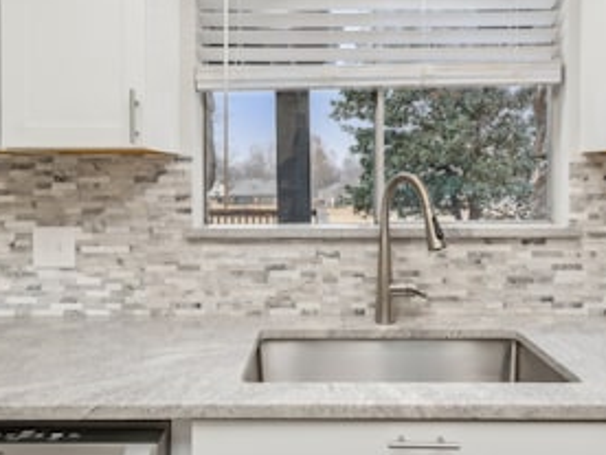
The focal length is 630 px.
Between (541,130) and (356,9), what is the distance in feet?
2.35

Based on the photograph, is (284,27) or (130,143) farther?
(284,27)

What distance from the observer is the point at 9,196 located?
195cm

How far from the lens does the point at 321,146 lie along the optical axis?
6.73 ft

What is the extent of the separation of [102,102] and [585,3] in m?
1.42

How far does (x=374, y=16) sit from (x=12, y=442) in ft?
4.90

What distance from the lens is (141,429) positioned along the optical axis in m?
1.32

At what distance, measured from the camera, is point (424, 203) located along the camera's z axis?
1.71m

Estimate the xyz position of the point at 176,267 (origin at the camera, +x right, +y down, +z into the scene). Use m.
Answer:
(-0.38, 0.11, 1.96)

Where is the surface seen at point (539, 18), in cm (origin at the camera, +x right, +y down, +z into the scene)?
(75, -67, 193)

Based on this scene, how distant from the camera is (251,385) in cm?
134

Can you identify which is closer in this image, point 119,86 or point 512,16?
point 119,86

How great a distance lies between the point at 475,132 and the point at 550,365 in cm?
80

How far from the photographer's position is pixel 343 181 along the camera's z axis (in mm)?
2057

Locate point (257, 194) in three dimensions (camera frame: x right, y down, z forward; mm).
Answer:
(-146, -114, 2066)

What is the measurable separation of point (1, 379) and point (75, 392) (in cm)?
20

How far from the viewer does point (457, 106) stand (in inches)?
79.2

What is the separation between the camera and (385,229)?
71.2 inches

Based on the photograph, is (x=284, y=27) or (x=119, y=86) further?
(x=284, y=27)

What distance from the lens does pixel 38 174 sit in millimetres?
1937

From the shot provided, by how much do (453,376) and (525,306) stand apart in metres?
0.33
